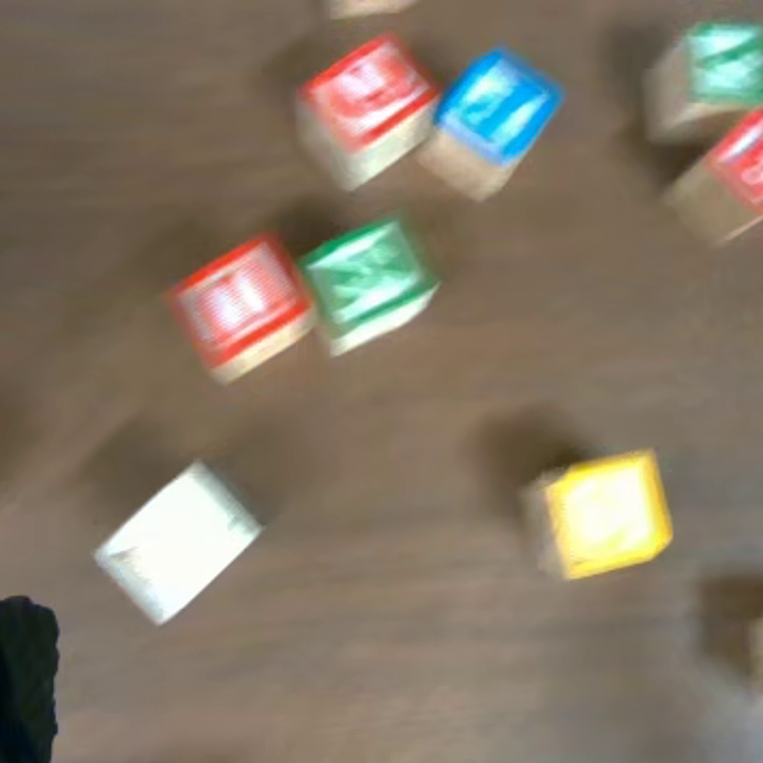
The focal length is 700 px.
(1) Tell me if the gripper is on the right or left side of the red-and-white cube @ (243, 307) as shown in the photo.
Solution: Right.
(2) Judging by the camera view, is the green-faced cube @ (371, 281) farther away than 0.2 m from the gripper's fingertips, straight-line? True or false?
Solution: False.
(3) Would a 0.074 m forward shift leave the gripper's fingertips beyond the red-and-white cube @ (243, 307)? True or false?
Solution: False.
